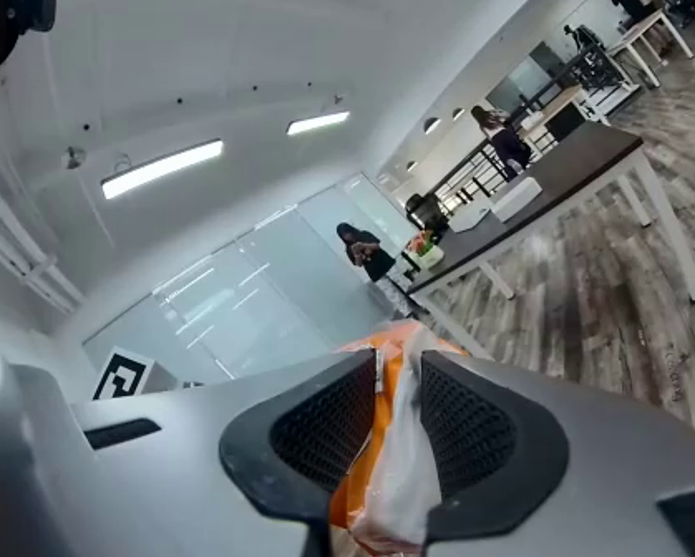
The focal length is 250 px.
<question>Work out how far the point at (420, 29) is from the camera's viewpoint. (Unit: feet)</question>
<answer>8.6</answer>
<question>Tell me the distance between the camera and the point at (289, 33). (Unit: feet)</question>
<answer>7.2</answer>
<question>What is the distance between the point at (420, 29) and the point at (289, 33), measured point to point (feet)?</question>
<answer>7.1</answer>
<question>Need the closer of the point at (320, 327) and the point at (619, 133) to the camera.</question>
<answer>point at (619, 133)</answer>
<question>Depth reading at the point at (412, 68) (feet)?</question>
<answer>10.3</answer>
